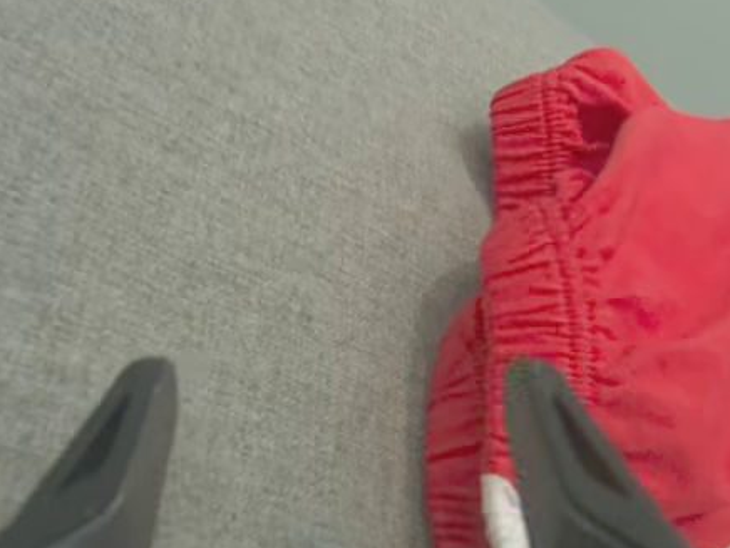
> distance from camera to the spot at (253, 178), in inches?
6.7 in
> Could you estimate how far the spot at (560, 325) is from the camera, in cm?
14.6 cm
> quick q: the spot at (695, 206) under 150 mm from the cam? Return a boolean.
False
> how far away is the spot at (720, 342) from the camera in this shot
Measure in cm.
15.7 cm
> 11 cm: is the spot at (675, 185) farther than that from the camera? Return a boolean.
True
